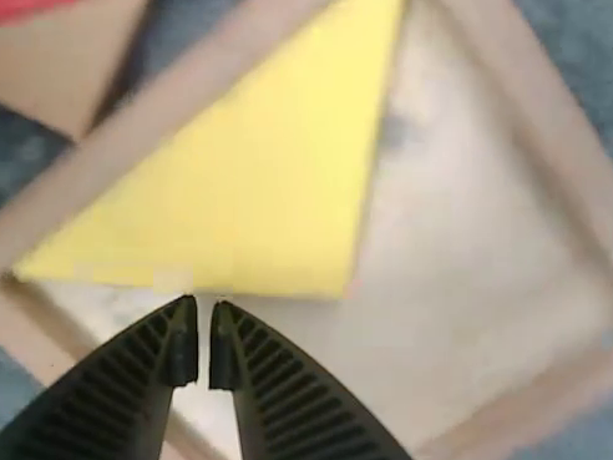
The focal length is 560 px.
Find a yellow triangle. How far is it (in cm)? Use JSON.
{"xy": [259, 190], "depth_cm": 12.1}
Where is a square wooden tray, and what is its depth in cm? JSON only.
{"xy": [196, 70], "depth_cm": 11.4}
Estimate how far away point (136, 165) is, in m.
0.119
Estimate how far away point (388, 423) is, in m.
0.143
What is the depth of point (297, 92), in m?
0.116
